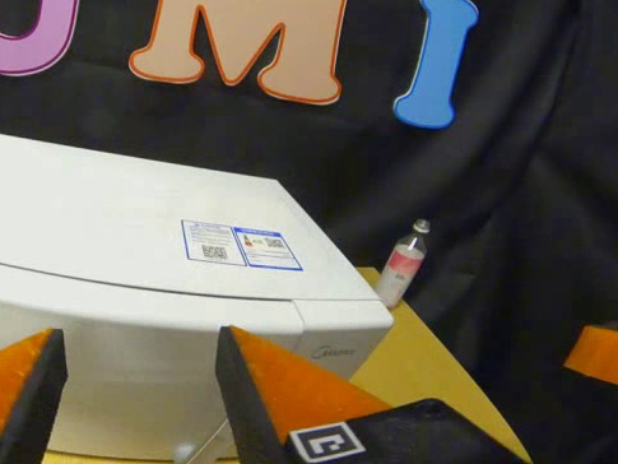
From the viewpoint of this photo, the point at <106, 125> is 544 mm away.
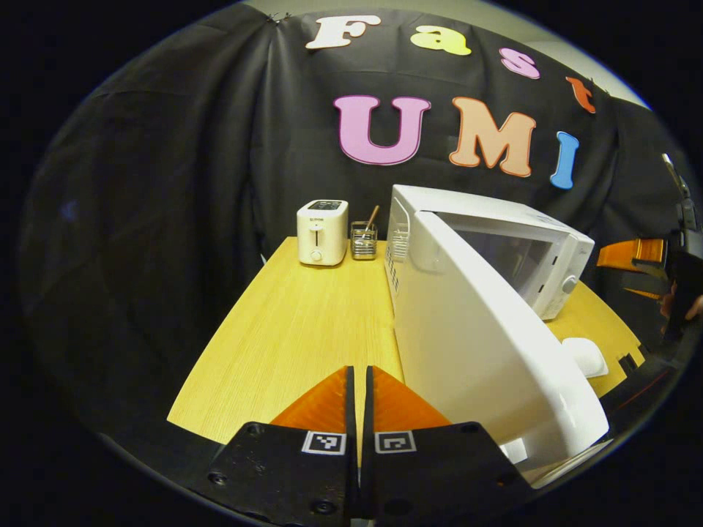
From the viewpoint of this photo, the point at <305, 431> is 63 mm away.
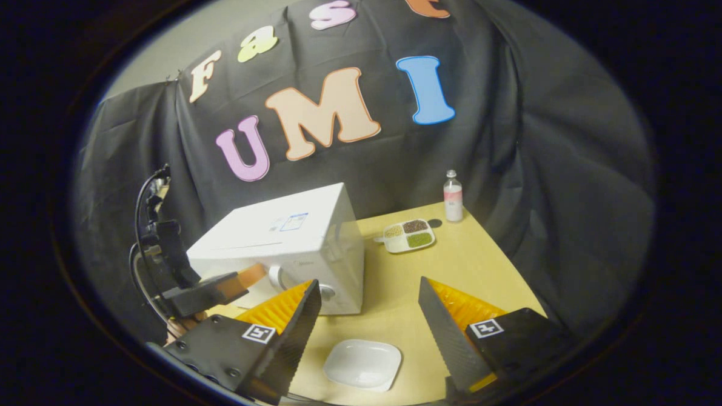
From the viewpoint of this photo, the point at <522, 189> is 643 mm away.
